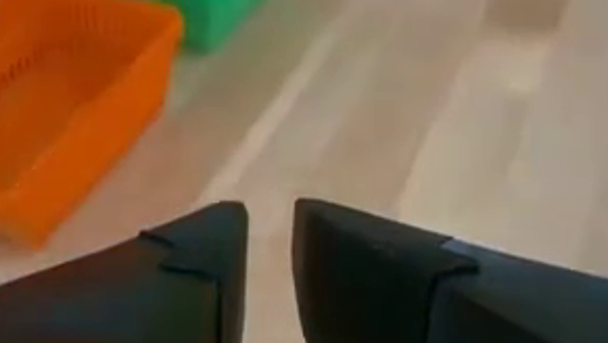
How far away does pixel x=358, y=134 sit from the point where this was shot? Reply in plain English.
Roughly 0.421 m.
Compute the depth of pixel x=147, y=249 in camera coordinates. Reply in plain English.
Approximately 0.069 m.
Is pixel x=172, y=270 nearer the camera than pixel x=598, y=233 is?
Yes.
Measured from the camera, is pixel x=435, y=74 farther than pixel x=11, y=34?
Yes.
